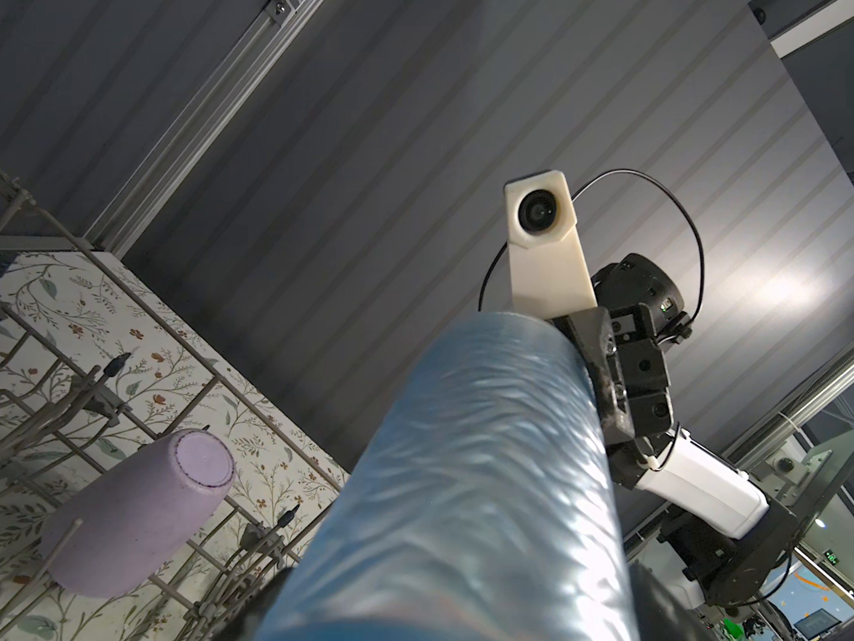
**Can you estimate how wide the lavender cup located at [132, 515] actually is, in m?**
0.07 m

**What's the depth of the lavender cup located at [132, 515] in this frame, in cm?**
27 cm

